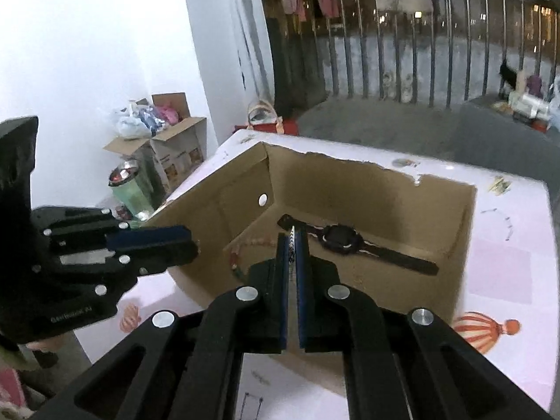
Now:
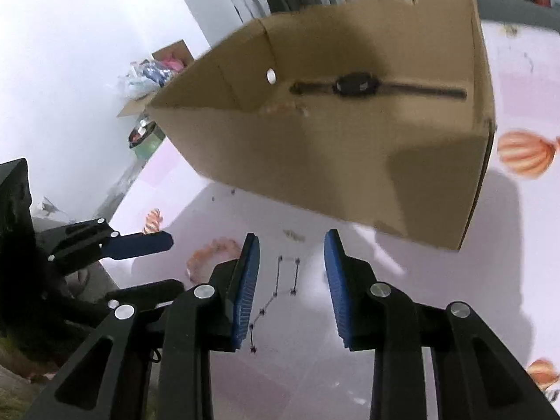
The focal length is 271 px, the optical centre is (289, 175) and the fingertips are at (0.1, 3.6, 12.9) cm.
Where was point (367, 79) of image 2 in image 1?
[352, 237]
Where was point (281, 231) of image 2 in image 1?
[250, 372]
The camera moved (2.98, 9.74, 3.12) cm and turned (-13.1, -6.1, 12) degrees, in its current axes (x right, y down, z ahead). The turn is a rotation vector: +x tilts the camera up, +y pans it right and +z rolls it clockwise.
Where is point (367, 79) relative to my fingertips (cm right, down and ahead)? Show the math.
In image 1: (352, 237)
Lens distortion: too large to triangulate
Depth ≈ 30.6 cm
Right of the camera ≈ 9.4 cm
Down from the camera ≈ -11.6 cm
From the fingertips = (right, down, depth) - fingertips = (9.4, -11.6, 30.6) - (0.1, 3.6, 12.9) = (9.3, -15.2, 17.7) cm
Between the fingers? no
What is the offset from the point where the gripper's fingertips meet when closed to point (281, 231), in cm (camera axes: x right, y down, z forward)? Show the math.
In image 1: (250, 372)
Lens distortion: too large to triangulate
Depth ≈ 22.6 cm
Right of the camera = (x - centre x) * depth / focal length = (281 - 289) * 22.6 / 271 = -0.7 cm
Down from the camera = (y - centre y) * depth / focal length = (231 - 175) * 22.6 / 271 = 4.7 cm
From the fingertips = (right, down, depth) - fingertips = (-0.7, 4.7, 22.6) - (0.1, 3.6, 12.9) = (-0.8, 1.1, 9.7) cm
Between the fingers? no
